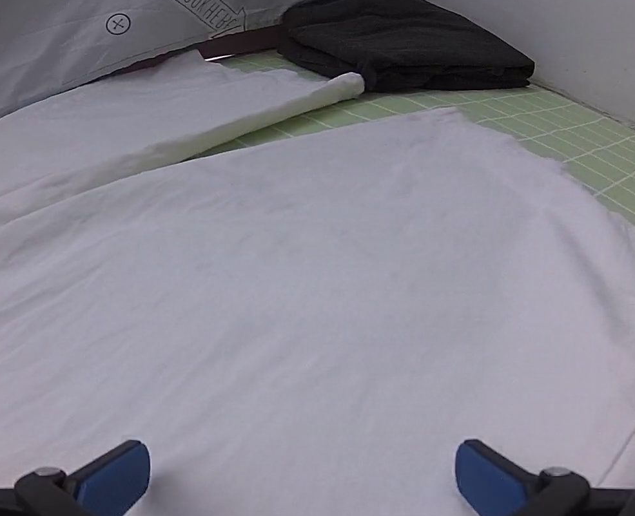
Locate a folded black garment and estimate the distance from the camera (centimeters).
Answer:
[400,40], 52.1 centimeters

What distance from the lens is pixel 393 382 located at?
0.590 ft

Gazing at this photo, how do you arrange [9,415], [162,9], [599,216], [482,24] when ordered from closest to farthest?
1. [9,415]
2. [599,216]
3. [162,9]
4. [482,24]

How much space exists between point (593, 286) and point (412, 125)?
0.217 meters

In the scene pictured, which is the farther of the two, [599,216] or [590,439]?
[599,216]

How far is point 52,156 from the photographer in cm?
36.4

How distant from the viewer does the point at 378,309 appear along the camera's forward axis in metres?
0.213

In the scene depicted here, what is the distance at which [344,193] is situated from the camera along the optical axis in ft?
0.979

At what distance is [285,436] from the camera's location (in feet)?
0.525

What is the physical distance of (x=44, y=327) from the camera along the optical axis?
201mm

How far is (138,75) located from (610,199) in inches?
21.07

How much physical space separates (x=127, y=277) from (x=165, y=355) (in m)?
0.059

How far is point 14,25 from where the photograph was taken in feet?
1.408

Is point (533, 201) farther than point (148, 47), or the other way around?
point (148, 47)

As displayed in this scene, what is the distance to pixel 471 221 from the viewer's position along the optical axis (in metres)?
0.275

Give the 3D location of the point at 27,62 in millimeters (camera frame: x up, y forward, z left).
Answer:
(242, 456, 334)

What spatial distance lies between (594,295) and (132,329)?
22.1cm

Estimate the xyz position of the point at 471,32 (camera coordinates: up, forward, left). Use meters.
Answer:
(0.307, 0.570, -0.204)
